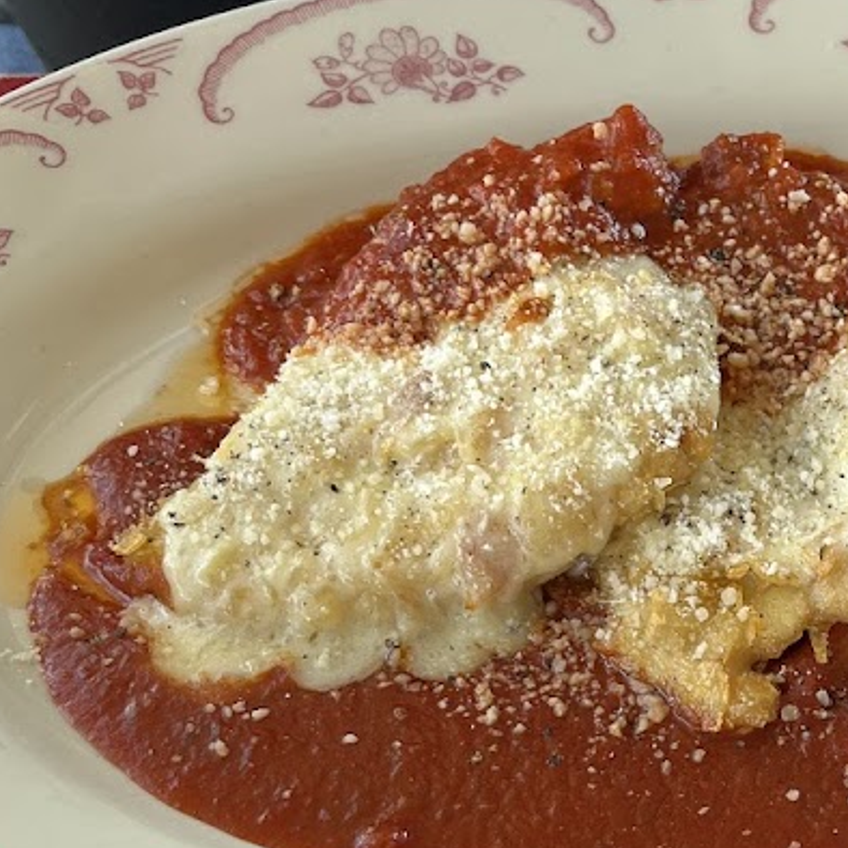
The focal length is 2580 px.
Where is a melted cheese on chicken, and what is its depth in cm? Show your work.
Location: (433, 483)
Opposite edges: (149, 638), (713, 323)
Size in the image = sqrt((713 - 149)**2 + (638 - 323)**2) = 646 px
Physical size ~ 10.0 cm
Distance = focal length * physical size / size in the image = 2580 * 10.0 / 646 = 39.9 cm
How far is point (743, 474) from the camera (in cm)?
42.0
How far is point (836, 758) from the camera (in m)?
0.39
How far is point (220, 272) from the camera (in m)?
0.45
